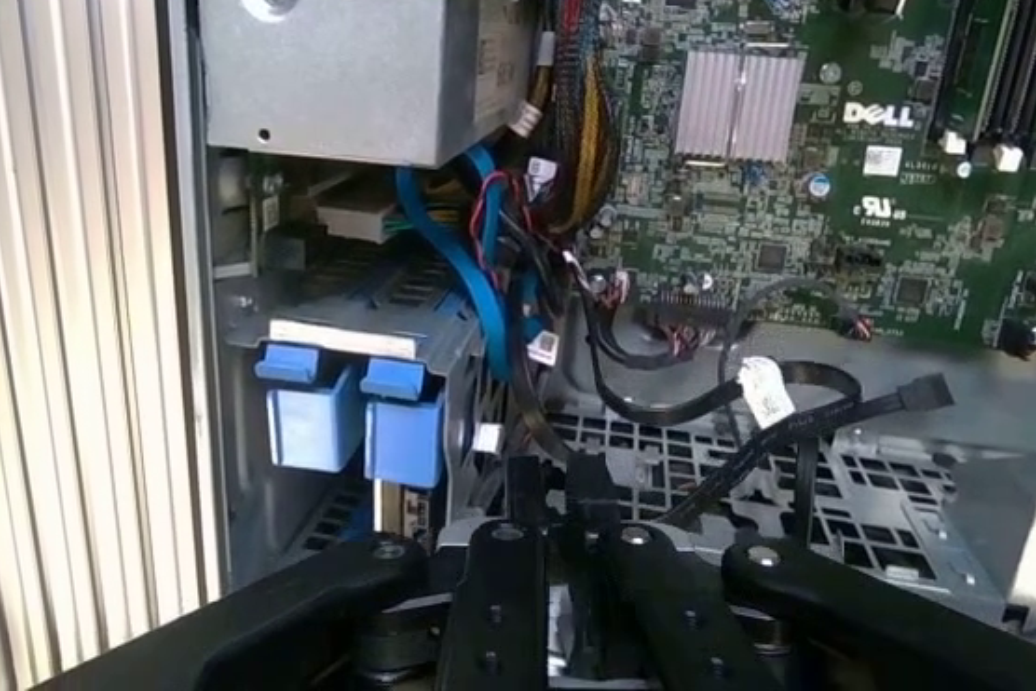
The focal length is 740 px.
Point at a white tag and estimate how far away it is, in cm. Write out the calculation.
Location: (761, 379)
Edges: (751, 357), (777, 421)
Span in the image = √((777 − 751)² + (421 − 357)²) = 69 px
Physical span ≈ 2.1 cm
Depth = focal length × physical span / span in the image = 740 × 2.1 / 69 = 22.5 cm
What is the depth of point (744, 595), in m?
0.098
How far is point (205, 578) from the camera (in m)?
0.236
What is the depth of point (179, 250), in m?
0.198
